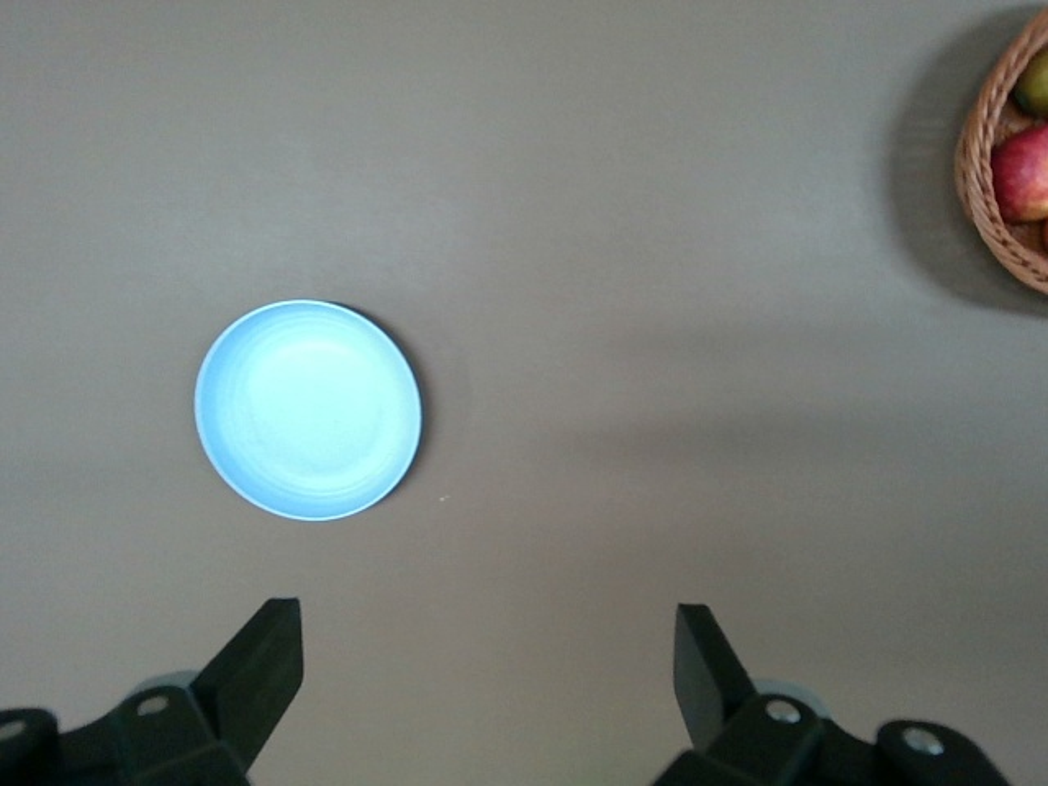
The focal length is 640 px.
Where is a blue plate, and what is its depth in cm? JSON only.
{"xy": [307, 392], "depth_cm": 57.5}
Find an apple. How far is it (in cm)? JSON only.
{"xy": [1020, 156], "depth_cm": 48.4}
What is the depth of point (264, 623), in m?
0.134
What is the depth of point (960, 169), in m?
0.522
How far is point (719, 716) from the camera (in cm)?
11.6
